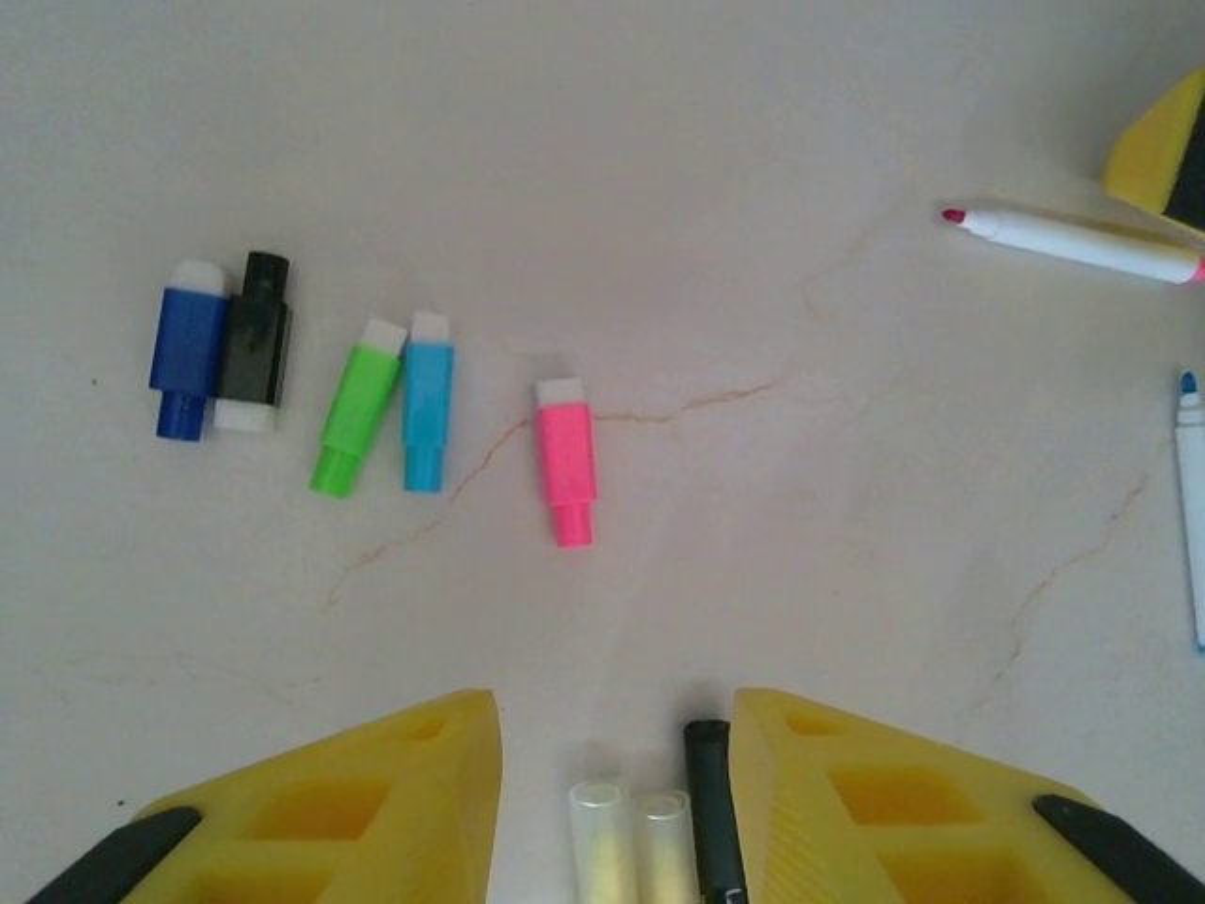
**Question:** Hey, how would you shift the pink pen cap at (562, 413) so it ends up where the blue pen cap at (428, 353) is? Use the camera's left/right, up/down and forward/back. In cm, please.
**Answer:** 3.0 centimetres to the left, then 1.3 centimetres up, then 0.9 centimetres back

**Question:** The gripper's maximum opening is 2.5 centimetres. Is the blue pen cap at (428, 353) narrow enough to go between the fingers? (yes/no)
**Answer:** Yes

